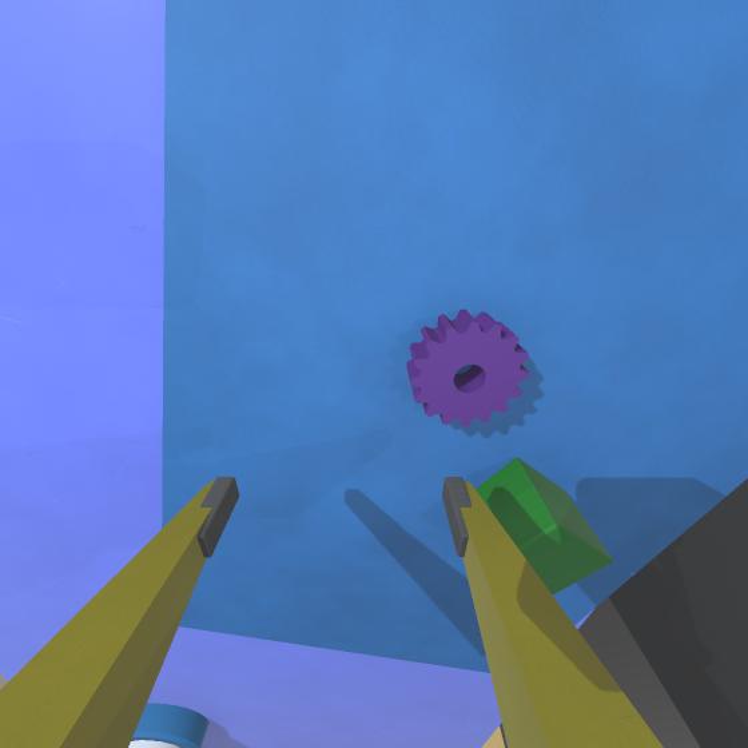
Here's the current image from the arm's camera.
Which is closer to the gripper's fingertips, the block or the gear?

The gear

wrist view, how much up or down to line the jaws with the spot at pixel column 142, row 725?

0.357 m down

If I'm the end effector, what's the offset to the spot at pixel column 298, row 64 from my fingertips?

0.010 m left, 0.132 m up, 0.042 m forward

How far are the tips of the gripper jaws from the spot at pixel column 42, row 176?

0.154 m

